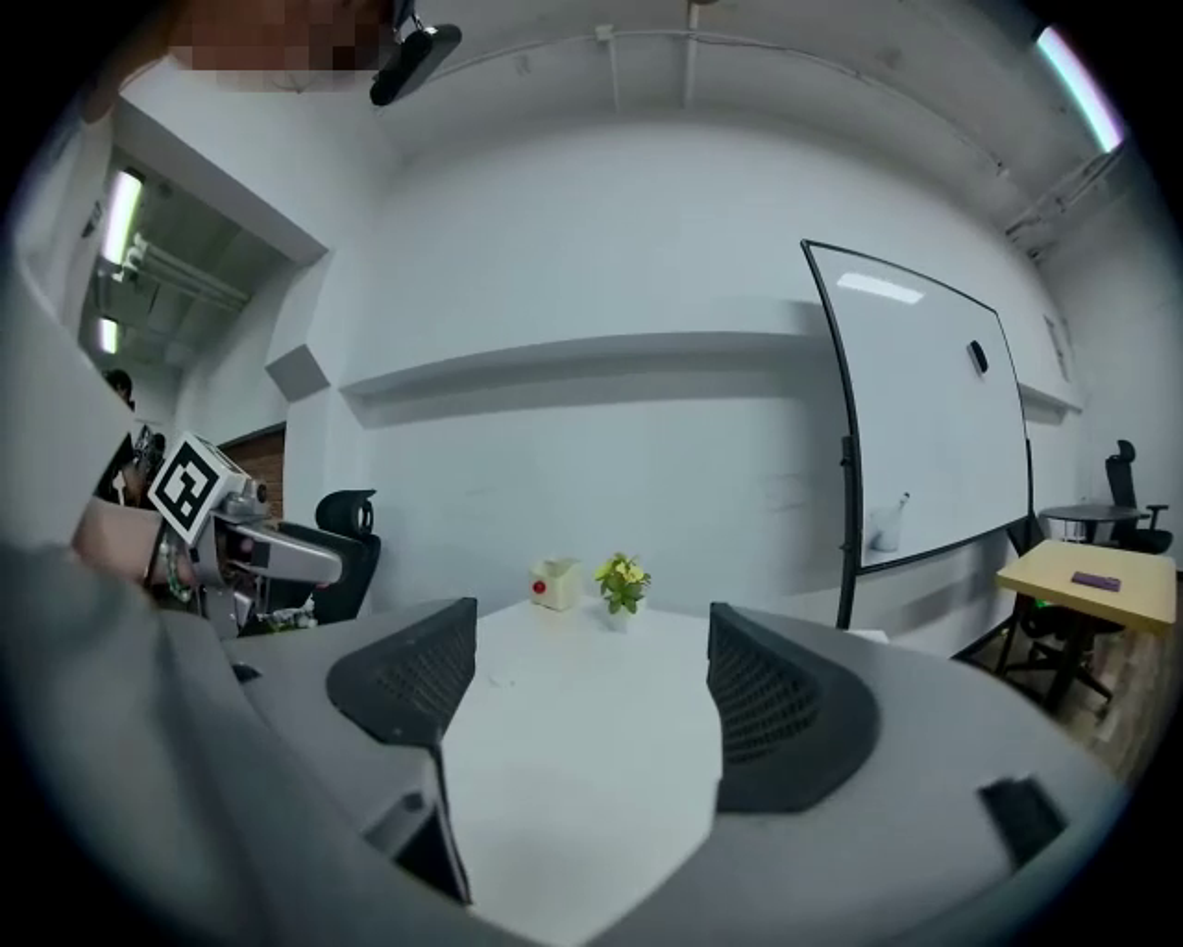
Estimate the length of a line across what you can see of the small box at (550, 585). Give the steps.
Real span ≈ 13.0 cm
Edge pixels: (531, 585), (581, 585)
Span in the image = 581 - 531 = 50 px
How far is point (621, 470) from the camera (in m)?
0.94
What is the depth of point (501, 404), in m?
1.02
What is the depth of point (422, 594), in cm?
101.6
